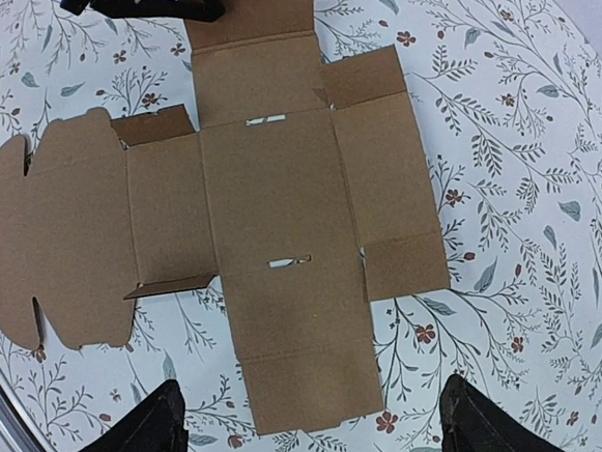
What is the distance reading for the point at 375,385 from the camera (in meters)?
0.240

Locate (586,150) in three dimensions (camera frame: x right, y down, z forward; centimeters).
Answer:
(28.6, -7.4, 26.7)

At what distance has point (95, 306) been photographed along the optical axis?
237 mm

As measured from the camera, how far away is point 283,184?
25.1 cm

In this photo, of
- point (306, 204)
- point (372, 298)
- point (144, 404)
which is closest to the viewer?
point (144, 404)

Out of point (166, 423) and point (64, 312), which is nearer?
point (166, 423)

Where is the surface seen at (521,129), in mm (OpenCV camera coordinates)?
(197, -86, 264)

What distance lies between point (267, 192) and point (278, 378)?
0.134m

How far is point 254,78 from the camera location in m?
0.254

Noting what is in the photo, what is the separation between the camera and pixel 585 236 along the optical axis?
0.849ft

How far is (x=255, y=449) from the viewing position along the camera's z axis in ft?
0.762

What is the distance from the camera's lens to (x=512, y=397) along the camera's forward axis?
24.3cm

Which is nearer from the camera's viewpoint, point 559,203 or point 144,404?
point 144,404

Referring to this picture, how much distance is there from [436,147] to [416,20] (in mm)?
124

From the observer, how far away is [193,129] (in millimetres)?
245

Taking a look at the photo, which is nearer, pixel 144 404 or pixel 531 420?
pixel 144 404

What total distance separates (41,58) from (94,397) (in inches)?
12.30

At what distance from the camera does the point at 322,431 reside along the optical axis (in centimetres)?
23.6

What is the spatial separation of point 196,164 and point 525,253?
0.274m

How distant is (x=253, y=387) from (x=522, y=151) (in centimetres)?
29.2

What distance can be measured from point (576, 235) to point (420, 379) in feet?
0.647

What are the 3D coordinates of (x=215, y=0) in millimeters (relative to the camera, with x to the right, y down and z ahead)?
(-57, -146, 193)

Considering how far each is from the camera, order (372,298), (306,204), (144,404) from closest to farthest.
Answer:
(144,404) → (372,298) → (306,204)
